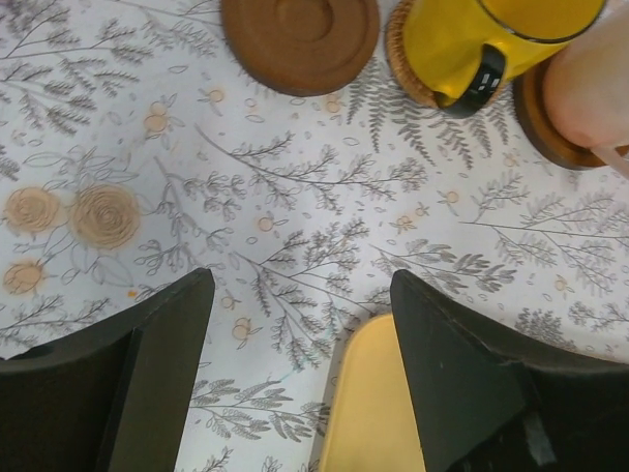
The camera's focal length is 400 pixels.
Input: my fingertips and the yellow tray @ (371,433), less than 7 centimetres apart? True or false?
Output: False.
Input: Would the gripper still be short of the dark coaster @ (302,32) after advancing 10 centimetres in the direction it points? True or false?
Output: True.
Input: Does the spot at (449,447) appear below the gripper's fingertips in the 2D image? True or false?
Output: True.
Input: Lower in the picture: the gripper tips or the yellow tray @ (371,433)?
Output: The yellow tray @ (371,433).
